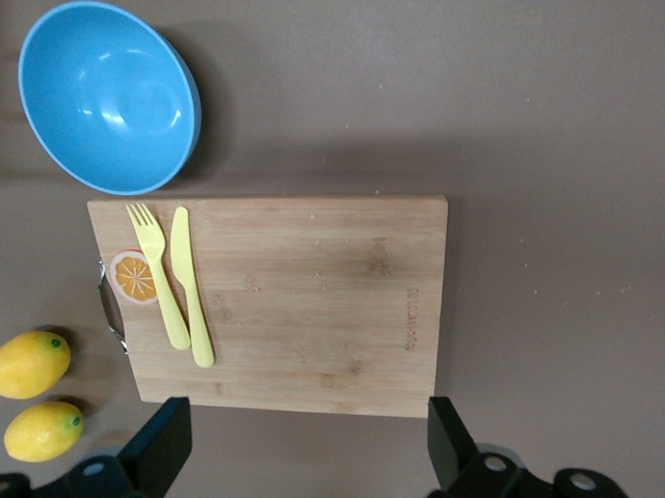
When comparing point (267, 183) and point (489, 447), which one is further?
point (489, 447)

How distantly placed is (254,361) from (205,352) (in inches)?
2.01

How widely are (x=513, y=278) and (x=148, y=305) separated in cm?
35.7

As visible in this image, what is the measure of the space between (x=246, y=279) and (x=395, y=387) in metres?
0.187

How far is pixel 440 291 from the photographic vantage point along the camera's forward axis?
36.7 centimetres

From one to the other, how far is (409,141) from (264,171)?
128 millimetres

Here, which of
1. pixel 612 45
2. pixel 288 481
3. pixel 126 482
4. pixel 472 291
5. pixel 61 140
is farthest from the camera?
pixel 288 481

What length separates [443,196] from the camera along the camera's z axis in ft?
1.123

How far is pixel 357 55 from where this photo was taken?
313mm

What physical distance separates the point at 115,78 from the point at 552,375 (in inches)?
19.05

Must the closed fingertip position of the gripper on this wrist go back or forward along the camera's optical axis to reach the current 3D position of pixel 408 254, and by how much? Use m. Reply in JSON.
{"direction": "forward", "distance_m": 0.192}

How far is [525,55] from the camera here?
0.301 m

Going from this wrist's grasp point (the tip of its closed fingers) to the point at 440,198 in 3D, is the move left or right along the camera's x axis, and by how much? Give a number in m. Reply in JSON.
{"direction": "right", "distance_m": 0.098}

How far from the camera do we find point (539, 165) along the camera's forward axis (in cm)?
33.0

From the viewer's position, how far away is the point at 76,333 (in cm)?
44.7

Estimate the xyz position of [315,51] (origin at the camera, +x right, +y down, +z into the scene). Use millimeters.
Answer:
(-16, -159, 315)

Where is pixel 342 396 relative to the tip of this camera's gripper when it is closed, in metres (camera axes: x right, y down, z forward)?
(0.017, 0.090, 0.261)

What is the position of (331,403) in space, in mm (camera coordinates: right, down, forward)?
(-4, 161, 431)

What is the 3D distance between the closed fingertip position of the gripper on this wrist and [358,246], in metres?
0.209

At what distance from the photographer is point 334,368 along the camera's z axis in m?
0.413

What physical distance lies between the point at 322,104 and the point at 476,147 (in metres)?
0.131

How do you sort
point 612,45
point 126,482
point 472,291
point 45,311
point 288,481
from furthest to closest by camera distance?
point 288,481
point 45,311
point 472,291
point 612,45
point 126,482

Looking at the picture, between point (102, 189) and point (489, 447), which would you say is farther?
point (489, 447)

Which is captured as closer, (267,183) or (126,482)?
(126,482)

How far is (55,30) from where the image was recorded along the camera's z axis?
0.286 metres

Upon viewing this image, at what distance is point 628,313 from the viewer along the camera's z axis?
0.371m

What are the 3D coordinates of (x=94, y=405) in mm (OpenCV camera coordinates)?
(-294, 185, 486)
